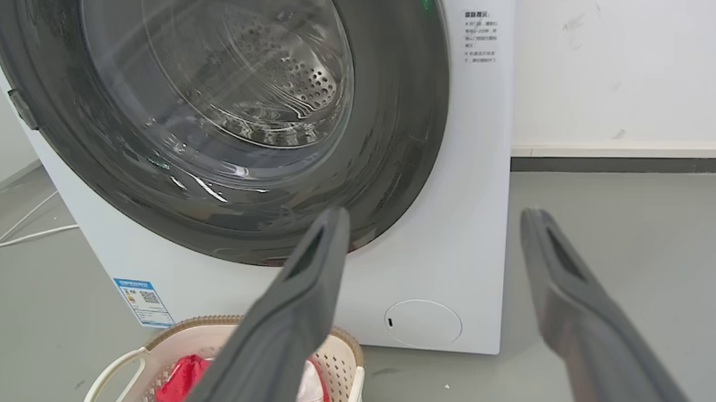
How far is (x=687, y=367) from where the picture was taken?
595 mm

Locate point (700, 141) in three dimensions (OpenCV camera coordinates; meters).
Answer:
(0.817, -0.143, 0.943)

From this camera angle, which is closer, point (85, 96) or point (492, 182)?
point (492, 182)

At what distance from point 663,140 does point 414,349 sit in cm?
79.2

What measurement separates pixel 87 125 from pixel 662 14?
1026 millimetres

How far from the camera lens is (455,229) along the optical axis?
20.69 inches

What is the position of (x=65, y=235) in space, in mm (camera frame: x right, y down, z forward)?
(-715, 84, 1186)

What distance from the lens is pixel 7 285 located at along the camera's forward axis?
1051mm

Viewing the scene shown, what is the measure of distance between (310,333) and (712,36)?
1.119 m

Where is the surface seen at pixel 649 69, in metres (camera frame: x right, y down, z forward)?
(0.644, -0.294, 0.891)

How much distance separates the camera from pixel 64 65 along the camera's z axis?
1.727 feet

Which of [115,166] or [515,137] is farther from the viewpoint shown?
[515,137]

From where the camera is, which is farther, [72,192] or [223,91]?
[72,192]

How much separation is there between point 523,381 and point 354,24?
1.813 feet

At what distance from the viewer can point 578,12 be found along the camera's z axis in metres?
0.870

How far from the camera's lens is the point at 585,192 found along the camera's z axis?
100.1cm

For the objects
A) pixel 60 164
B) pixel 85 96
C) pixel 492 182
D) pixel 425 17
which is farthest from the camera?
pixel 60 164

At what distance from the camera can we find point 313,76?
0.514m

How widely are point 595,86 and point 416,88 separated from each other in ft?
2.470

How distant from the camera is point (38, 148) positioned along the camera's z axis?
62.0cm

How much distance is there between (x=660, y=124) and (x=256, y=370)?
1.155 m

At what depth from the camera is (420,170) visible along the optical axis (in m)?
0.439

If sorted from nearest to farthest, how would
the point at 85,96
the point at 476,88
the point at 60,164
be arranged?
the point at 476,88, the point at 85,96, the point at 60,164
